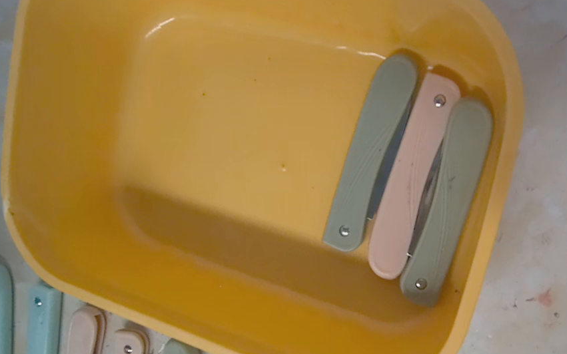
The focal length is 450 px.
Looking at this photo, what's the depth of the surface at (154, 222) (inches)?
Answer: 11.5 in
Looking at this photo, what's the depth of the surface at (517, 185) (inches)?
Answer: 8.1 in
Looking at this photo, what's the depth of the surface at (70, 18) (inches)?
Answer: 10.1 in
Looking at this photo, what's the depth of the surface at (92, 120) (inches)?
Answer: 11.0 in
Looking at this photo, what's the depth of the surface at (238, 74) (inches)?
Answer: 10.8 in
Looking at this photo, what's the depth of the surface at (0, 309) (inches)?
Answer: 14.0 in
